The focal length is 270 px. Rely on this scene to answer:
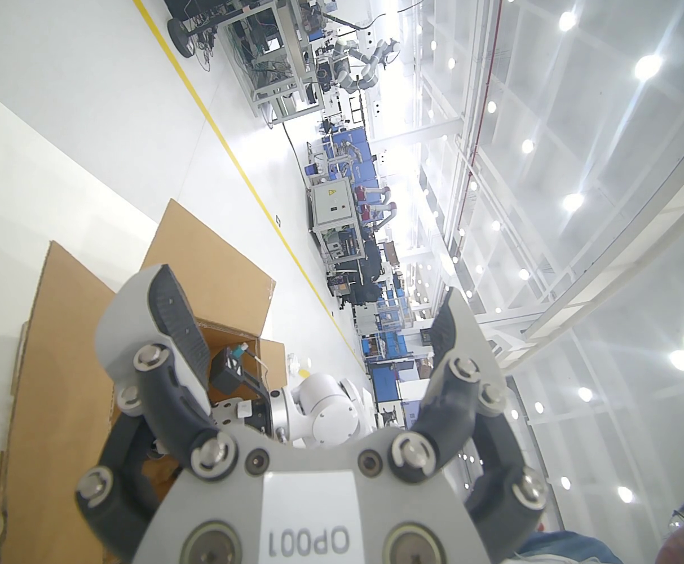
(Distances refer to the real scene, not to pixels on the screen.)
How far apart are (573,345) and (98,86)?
8305 millimetres

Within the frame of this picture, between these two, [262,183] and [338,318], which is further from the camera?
[338,318]

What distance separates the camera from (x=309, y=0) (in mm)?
2823

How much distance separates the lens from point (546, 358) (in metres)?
6.941

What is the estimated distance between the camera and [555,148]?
4.836m

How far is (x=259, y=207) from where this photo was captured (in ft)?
8.914

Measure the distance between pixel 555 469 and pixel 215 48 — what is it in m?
10.389

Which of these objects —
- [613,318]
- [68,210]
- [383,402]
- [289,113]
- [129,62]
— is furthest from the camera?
[383,402]

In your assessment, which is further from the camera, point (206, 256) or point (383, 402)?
point (383, 402)

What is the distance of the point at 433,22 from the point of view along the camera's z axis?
5909 mm

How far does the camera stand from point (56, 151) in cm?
33.1

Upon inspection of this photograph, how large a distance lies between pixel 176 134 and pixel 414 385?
23.705 feet

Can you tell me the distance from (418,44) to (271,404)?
8638 mm

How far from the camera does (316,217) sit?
181.81 inches

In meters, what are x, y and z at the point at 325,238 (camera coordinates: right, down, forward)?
(-0.301, -0.800, 4.912)

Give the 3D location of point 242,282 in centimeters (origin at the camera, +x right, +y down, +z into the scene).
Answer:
(-16.7, 0.1, 44.2)

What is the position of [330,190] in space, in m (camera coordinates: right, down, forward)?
(-0.212, -1.644, 4.792)

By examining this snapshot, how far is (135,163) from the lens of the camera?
3.976 feet

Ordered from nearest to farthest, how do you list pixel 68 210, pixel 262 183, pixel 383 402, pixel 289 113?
pixel 68 210
pixel 262 183
pixel 289 113
pixel 383 402

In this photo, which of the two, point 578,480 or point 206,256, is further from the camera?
point 578,480

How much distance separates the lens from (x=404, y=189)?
7437mm

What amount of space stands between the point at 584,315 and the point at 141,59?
784.0cm

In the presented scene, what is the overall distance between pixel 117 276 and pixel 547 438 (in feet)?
30.969
